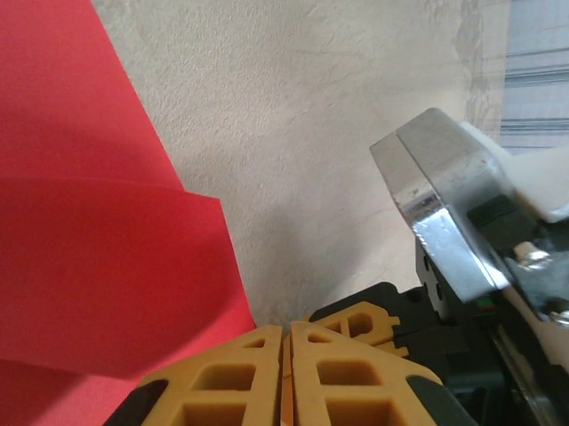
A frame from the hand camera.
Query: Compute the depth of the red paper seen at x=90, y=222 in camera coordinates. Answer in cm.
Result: Approximately 7.6 cm.
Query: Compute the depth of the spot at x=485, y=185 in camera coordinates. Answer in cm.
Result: Approximately 7.2 cm.
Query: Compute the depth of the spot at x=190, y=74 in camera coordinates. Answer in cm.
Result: Approximately 9.9 cm.
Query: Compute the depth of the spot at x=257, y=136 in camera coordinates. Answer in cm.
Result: Approximately 12.3 cm.
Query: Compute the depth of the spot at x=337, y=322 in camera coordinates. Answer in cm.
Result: Approximately 13.7 cm.
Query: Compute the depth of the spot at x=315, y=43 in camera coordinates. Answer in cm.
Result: Approximately 14.1 cm.
